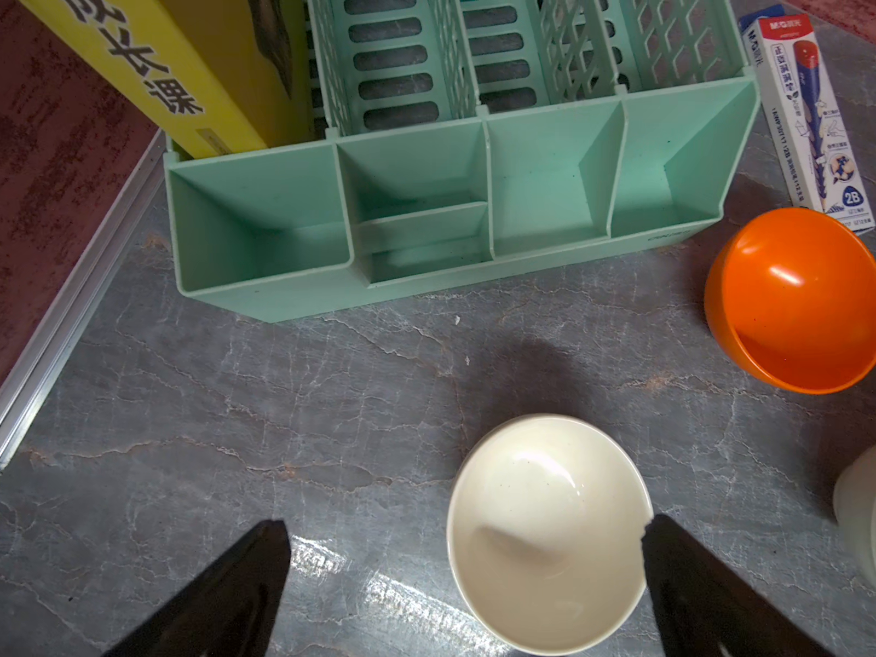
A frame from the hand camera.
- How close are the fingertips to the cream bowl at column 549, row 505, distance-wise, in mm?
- 152 mm
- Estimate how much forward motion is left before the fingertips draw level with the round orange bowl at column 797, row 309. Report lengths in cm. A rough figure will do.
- 19 cm
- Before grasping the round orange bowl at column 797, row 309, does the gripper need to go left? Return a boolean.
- False
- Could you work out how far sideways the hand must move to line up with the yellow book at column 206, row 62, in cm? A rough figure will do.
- Left: 10 cm
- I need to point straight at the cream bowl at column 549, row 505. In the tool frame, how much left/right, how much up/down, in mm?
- Right: 53 mm / down: 107 mm
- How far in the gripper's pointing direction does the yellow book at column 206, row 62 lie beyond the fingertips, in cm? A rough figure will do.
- 11 cm
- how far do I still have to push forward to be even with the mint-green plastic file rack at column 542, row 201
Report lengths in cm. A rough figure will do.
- 21 cm
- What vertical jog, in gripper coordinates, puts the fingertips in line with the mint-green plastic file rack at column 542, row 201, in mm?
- Up: 43 mm
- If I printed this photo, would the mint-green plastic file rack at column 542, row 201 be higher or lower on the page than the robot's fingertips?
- Higher
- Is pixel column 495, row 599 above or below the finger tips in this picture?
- Below
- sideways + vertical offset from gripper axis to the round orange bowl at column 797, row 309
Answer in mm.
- Right: 252 mm / down: 28 mm
